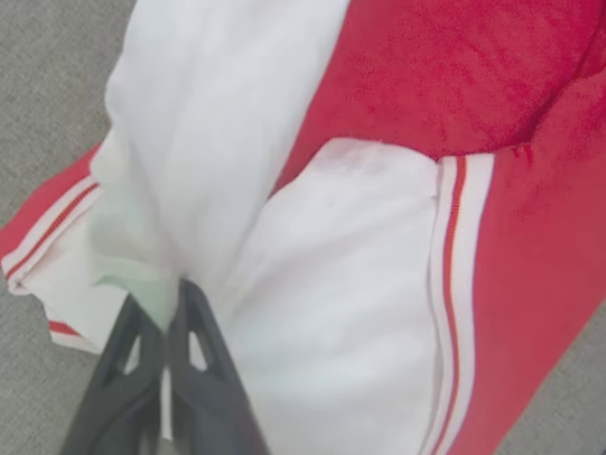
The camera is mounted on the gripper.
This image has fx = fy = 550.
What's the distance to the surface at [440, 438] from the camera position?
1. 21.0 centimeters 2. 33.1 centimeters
1
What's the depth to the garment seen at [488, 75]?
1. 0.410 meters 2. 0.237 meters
2
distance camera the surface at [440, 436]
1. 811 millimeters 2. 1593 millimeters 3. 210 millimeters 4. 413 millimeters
3
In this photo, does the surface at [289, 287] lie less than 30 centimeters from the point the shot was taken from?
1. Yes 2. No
1
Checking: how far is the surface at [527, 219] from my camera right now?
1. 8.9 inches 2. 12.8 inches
1
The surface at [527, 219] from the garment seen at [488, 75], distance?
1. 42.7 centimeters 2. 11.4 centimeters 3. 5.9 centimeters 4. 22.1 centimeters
3
